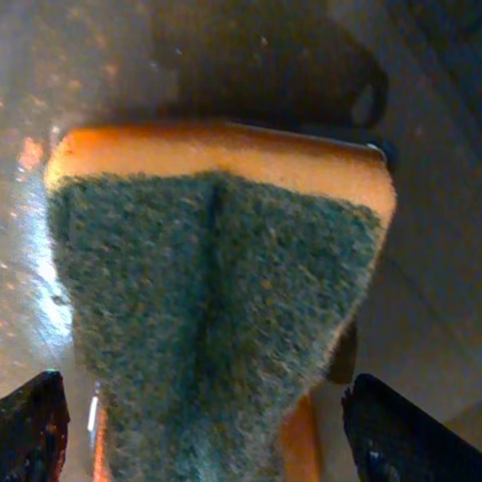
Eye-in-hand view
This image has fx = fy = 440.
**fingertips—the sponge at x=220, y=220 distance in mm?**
roughly 47 mm

